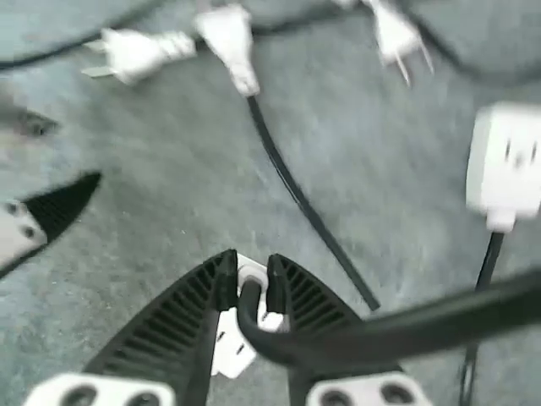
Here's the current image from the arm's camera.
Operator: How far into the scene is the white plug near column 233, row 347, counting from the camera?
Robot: 19.3 centimetres
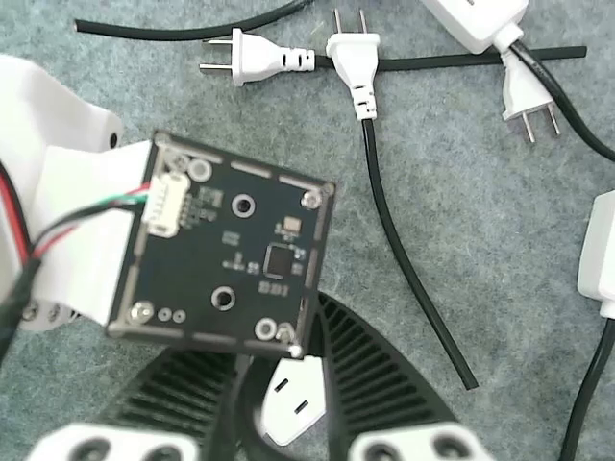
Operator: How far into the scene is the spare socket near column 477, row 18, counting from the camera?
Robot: 19.2 centimetres
